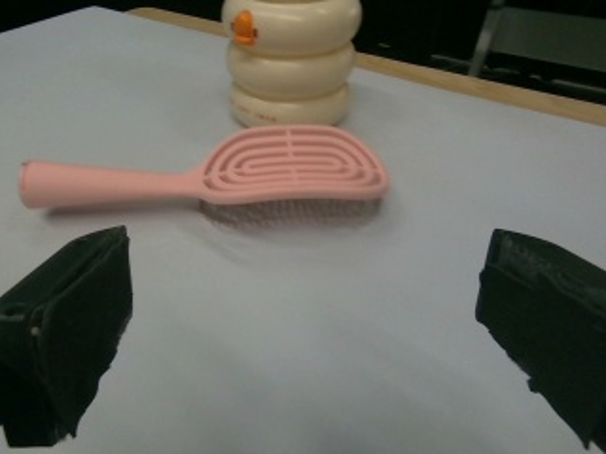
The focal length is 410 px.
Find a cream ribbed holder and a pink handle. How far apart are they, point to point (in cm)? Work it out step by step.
Cream ribbed holder: at (288, 50), depth ≈ 28.5 cm
Pink handle: at (57, 184), depth ≈ 24.6 cm
Offset across the image ≈ 17.1 cm
Depth offset = 28.5 - 24.6 = 3.9 cm
Total distance = sqrt(offset across the image^2 + depth offset^2) = sqrt(17.1^2 + 3.9^2) = 17.5 cm
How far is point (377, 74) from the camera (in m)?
0.429
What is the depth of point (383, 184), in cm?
24.2
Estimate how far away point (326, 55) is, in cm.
29.6
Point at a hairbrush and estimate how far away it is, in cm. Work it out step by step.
Position in the image: (294, 173)
Edges: (19, 183), (382, 170)
Apparent span = sqrt((382 - 19)^2 + (183 - 170)^2) = 363 px
True span ≈ 21.8 cm
Distance = focal length * true span / apparent span = 410 * 21.8 / 363 = 24.6 cm
